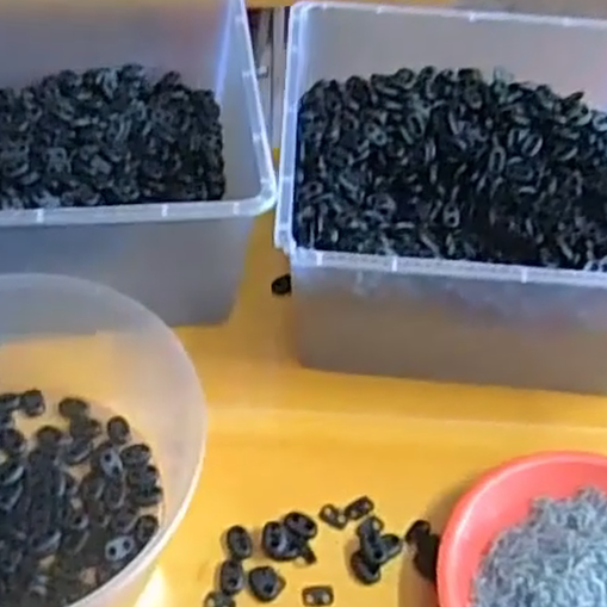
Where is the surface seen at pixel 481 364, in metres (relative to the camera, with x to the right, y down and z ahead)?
(0.119, 0.041, 0.593)

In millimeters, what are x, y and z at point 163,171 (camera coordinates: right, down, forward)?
(-115, -109, 690)

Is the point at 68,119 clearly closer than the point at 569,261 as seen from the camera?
No

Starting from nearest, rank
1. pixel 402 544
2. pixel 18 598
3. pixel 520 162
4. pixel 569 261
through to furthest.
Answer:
pixel 18 598
pixel 402 544
pixel 569 261
pixel 520 162

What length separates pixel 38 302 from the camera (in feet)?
1.918

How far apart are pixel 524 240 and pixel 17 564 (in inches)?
15.89

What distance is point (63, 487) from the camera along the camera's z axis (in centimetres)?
54.5

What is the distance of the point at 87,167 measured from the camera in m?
0.684

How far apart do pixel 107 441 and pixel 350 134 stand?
299 mm

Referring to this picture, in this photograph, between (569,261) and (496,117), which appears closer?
(569,261)

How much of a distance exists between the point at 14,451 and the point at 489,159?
0.419 meters

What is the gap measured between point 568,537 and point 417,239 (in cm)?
21.8

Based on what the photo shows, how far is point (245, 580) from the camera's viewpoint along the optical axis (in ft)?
1.727

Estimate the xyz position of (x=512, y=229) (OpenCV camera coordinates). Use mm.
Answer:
(152, -55, 639)

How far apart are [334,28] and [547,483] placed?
0.641m

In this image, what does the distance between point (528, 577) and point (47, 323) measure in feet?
1.165

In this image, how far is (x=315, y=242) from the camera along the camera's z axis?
0.568m

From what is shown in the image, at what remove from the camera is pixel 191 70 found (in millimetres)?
761

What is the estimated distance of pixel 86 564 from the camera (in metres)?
0.513

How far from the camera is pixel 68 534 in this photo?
20.65 inches

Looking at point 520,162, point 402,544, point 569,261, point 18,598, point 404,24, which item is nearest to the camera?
point 18,598

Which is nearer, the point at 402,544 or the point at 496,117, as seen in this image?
the point at 402,544

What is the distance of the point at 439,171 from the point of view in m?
0.681
